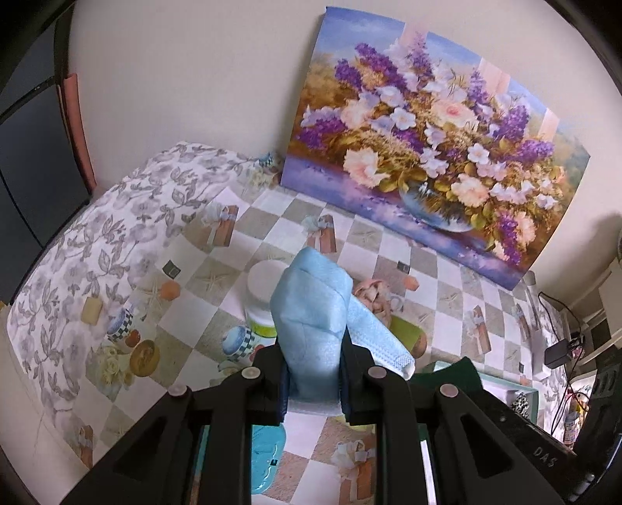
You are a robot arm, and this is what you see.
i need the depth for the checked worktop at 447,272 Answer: ~414 mm
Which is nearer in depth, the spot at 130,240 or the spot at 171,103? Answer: the spot at 130,240
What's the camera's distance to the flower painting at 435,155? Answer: ~344 mm
